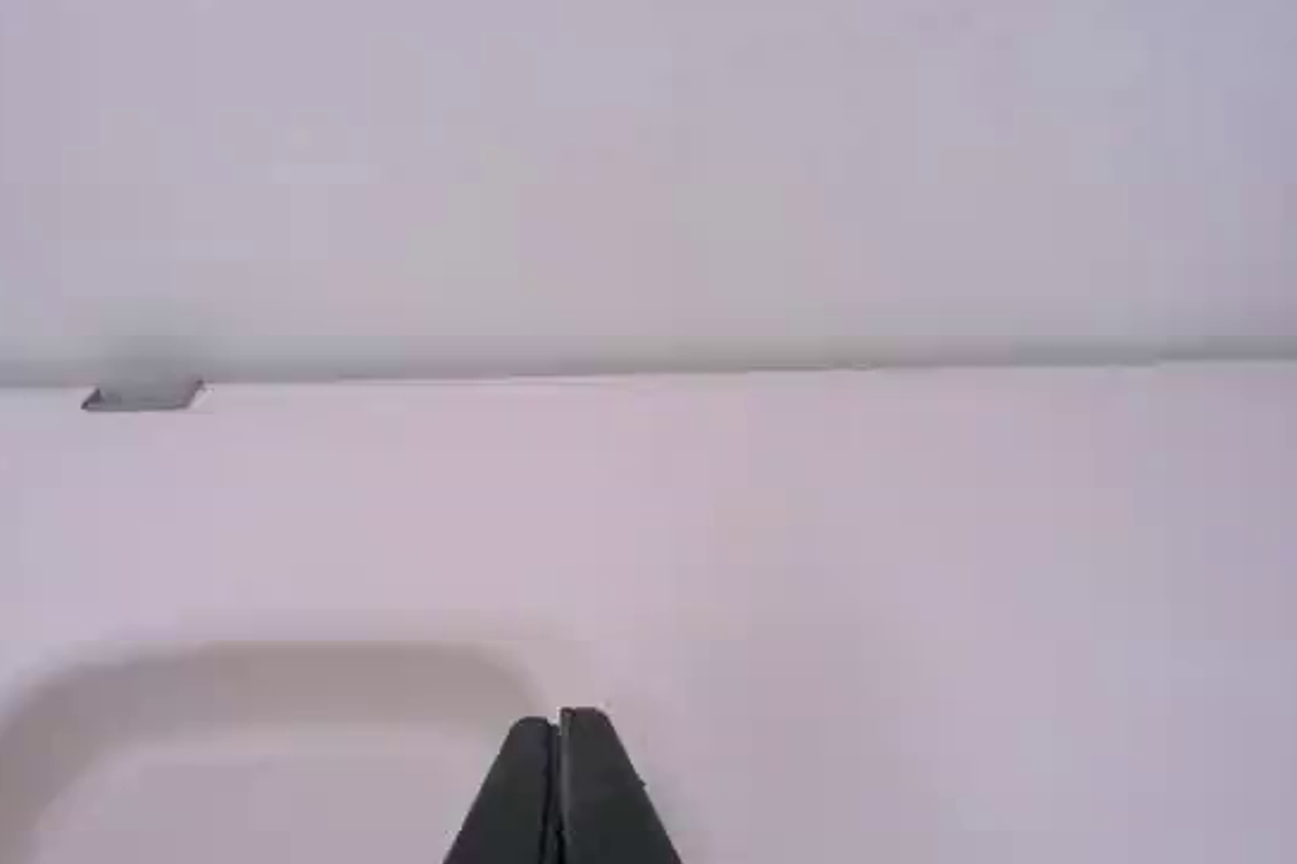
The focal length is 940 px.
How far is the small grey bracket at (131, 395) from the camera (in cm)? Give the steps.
True size ≈ 6.9 cm
Endpoints: (91, 395), (198, 395)
Size in pixels = 198 - 91 = 107 px
Depth = focal length × true size / size in pixels = 940 × 6.9 / 107 = 60.6 cm
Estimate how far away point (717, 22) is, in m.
0.502
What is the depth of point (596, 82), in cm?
51.6
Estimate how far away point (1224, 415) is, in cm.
53.0
